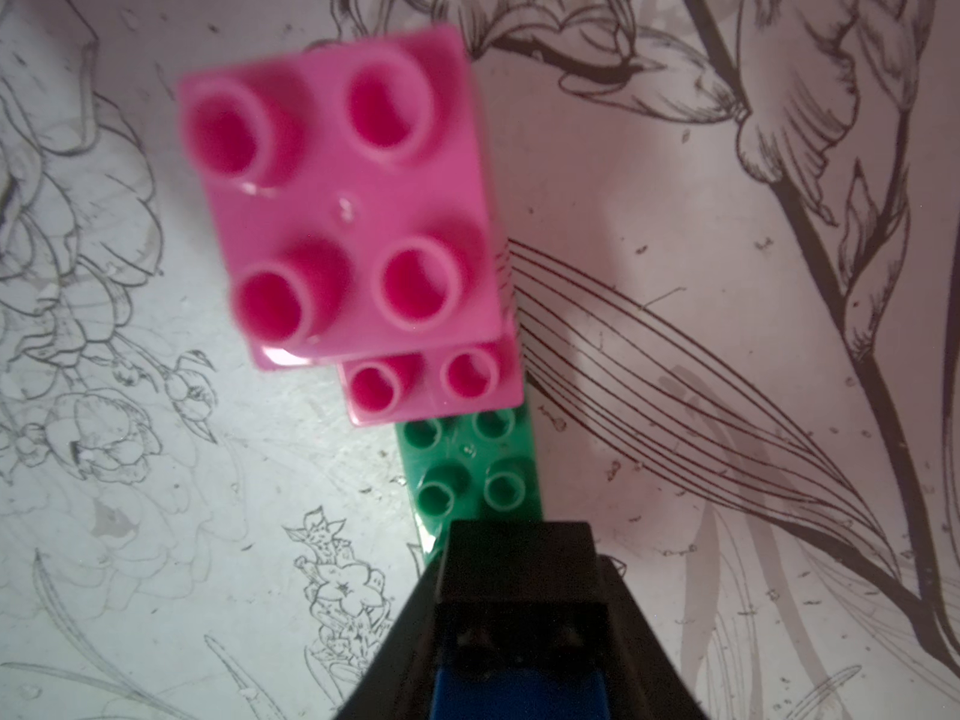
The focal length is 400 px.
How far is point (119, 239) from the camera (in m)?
0.103
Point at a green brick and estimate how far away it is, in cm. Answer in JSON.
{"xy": [466, 456], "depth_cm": 9.5}
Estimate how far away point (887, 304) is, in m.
0.105
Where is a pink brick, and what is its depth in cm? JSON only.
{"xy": [334, 148], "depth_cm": 4.3}
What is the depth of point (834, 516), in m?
0.119
